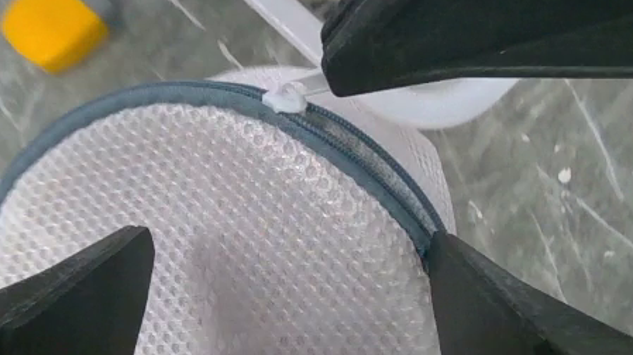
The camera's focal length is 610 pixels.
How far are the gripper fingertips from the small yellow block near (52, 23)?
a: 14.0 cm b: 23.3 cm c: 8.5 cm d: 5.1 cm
b
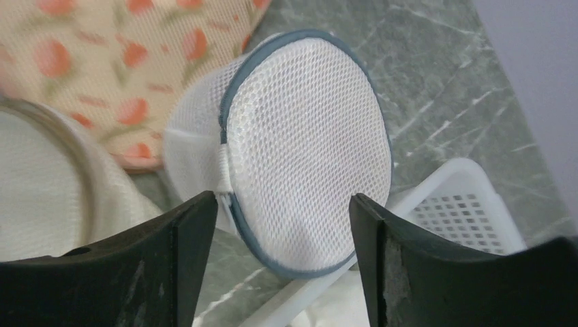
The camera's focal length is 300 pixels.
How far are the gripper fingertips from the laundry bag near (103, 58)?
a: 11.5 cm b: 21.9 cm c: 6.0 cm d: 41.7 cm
b
